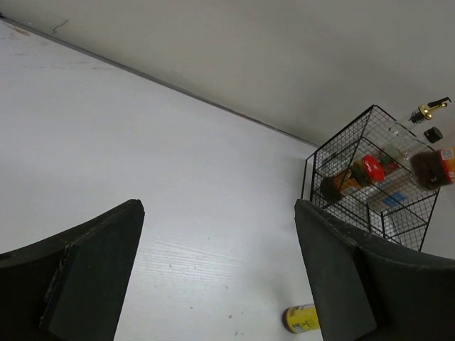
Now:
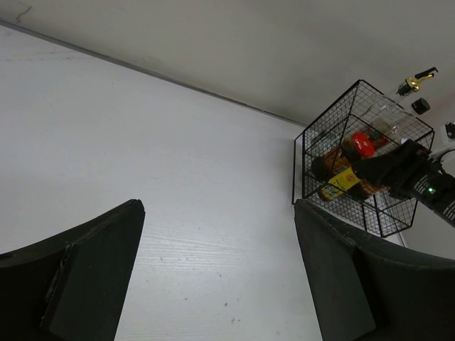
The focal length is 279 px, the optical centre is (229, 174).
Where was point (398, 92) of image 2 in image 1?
[411, 119]
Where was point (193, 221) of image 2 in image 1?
[202, 231]
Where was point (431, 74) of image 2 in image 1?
[445, 103]
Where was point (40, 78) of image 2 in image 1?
[69, 85]
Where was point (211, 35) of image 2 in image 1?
[232, 54]
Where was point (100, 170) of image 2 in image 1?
[118, 175]
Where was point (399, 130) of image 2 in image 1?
[410, 157]
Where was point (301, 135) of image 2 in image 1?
[312, 155]
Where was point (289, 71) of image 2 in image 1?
[304, 92]
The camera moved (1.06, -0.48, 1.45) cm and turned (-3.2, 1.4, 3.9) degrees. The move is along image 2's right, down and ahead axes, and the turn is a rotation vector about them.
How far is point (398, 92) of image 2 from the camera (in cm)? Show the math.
Same point in image 1: (411, 119)
Lens distortion: small
With the camera's turn undone = (411, 119) rotated by (3.2, -1.4, -3.9) degrees = (399, 92)
Shift in x = 399 - 398 = 1 px, too small to triangulate
Depth by eye ≈ 56.7 cm
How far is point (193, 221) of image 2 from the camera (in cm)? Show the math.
Same point in image 1: (202, 231)
Lens distortion: small
With the camera's turn undone = (202, 231) rotated by (3.2, -1.4, -3.9) degrees = (199, 217)
Shift in x = 199 - 193 = 6 px, too small to triangulate
Depth by eye ≈ 50.5 cm
